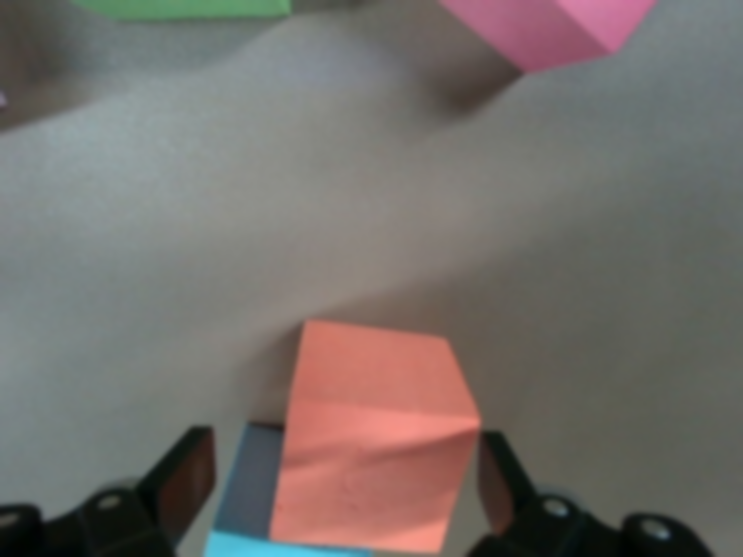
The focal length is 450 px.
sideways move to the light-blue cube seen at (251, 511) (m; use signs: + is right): -0.036
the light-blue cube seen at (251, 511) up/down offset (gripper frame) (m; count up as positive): -0.022
